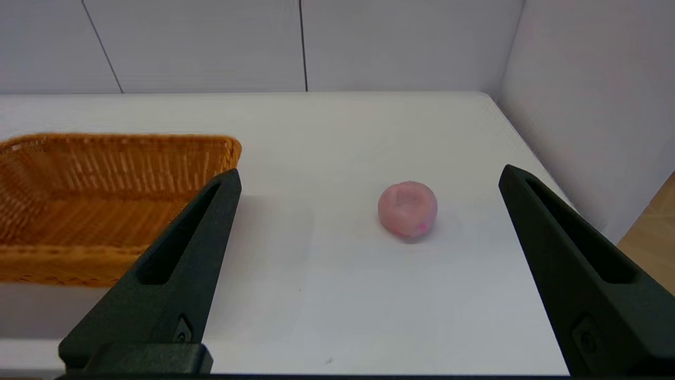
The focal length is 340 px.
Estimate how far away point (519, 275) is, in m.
0.304
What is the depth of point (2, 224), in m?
0.363
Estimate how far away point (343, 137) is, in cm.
51.6
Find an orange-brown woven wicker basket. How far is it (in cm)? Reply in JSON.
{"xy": [97, 189], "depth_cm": 40.9}
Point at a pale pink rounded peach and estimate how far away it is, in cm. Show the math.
Position in the image: (406, 205)
Edge pixels: (378, 209), (436, 209)
Size in the image = 436 − 378 = 58 px
True size ≈ 5.8 cm
Distance from the camera = focal length × true size ÷ size in the image = 340 × 5.8 ÷ 58 = 34.0 cm
